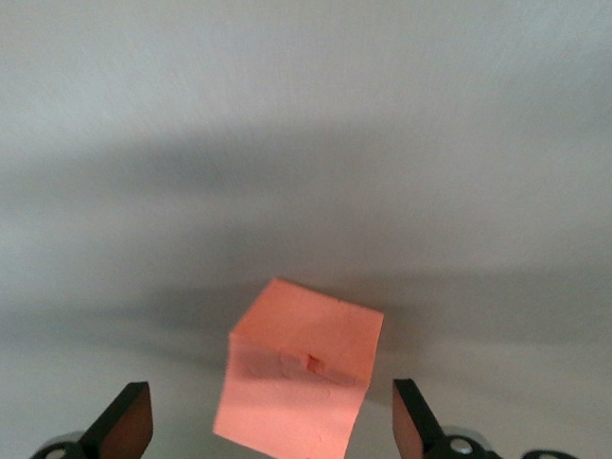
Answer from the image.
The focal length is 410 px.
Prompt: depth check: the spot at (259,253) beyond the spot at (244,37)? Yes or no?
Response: Yes.

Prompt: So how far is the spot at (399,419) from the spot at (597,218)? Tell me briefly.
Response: Around 13.0 cm, point to point.

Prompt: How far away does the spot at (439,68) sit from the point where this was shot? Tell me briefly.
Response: 18.4 cm, roughly.

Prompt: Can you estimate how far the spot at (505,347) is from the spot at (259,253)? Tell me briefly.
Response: About 14.0 cm, straight-line.

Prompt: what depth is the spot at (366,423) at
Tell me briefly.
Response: 25.3 cm.

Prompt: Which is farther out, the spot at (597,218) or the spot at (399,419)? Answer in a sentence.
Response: The more distant is the spot at (597,218).

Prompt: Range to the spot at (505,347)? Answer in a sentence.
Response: It's about 21.4 cm away.

